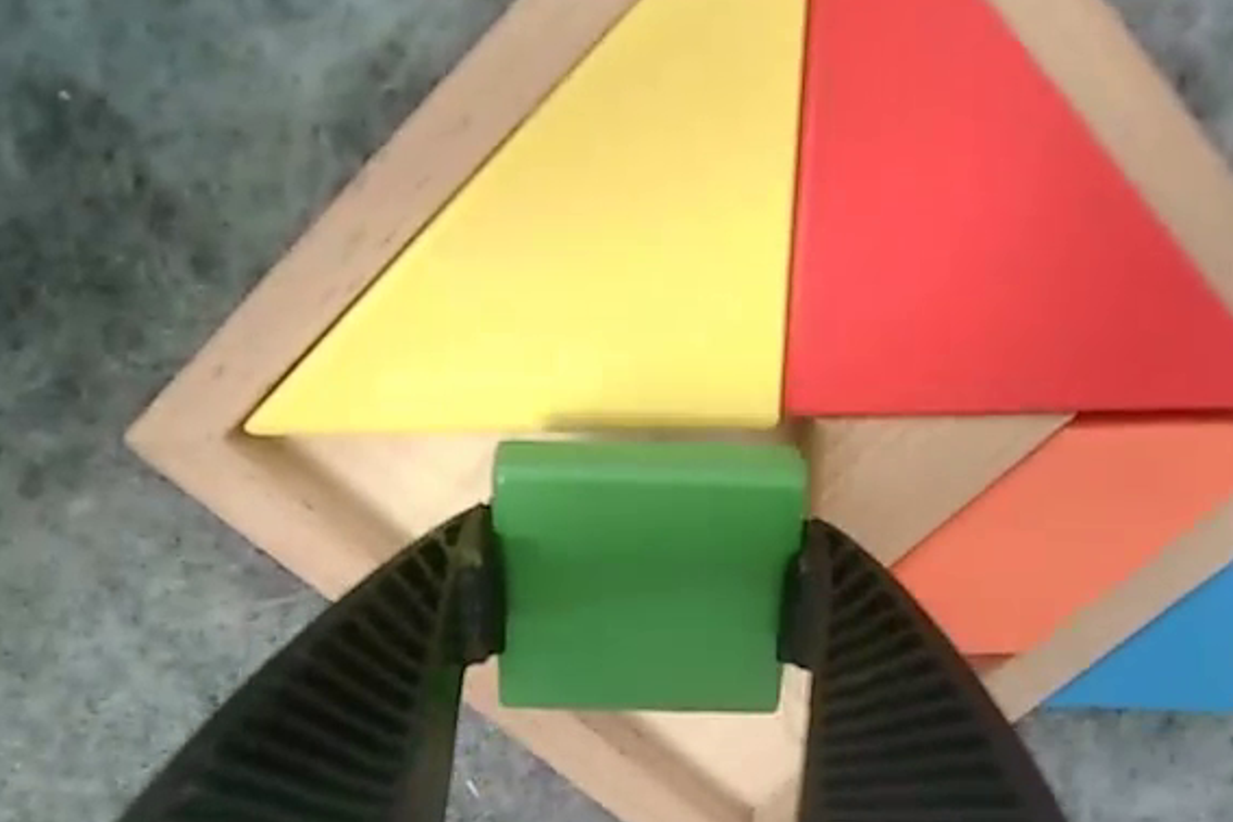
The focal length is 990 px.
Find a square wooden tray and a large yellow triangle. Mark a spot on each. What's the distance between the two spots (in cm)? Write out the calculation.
Square wooden tray: pixel (203, 436), depth: about 12.9 cm
Large yellow triangle: pixel (605, 279), depth: about 12.1 cm
Gap in the image plane: about 5.6 cm
Depth gap = 12.9 - 12.1 = 0.8 cm
Straight-line distance = sqrt(gap in the image plane^2 + depth gap^2) = sqrt(5.6^2 + 0.8^2) = 5.7 cm
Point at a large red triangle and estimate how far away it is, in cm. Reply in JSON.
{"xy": [962, 240], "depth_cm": 12.0}
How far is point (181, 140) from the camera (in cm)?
12.4
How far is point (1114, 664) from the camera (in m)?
0.145
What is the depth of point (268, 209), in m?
0.127
